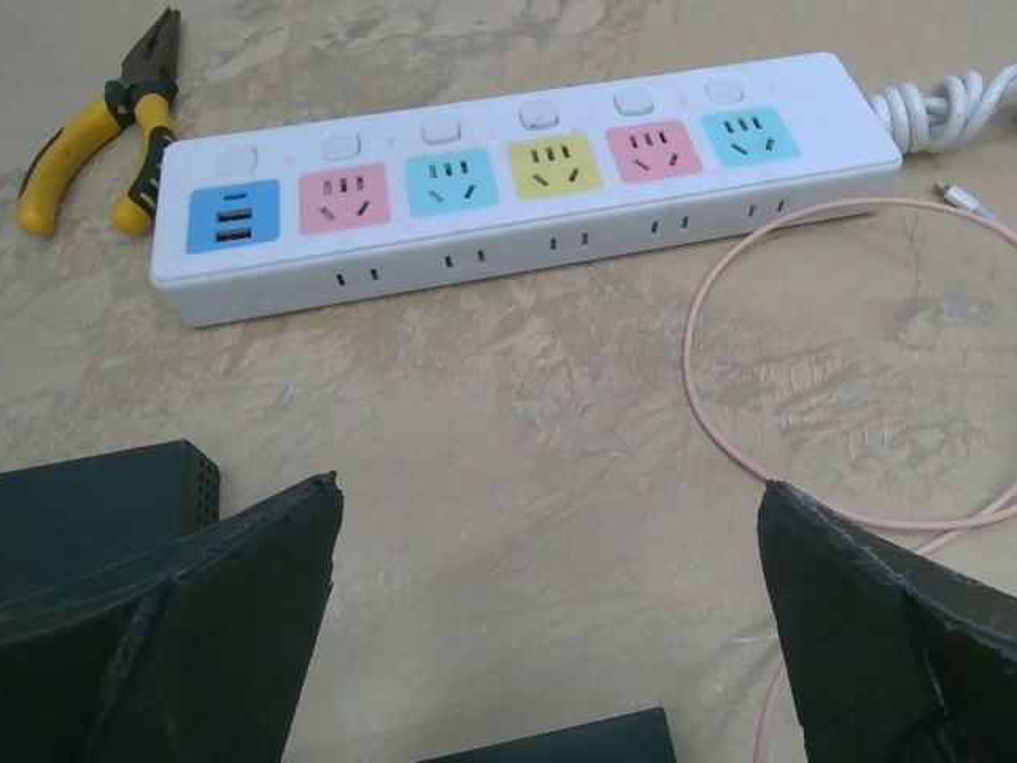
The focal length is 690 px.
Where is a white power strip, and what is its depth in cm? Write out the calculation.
Position in the image: (529, 185)
Opposite edges: (155, 238), (882, 127)
Span in the image = √((882 - 155)² + (238 - 127)²) = 735 px
True span ≈ 29.6 cm
Distance from the camera = focal length · true span / span in the image = 690 · 29.6 / 735 = 27.8 cm
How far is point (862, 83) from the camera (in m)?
0.352
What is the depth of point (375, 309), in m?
0.276
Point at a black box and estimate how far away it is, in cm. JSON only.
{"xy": [45, 509], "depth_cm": 20.5}
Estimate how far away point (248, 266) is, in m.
0.249
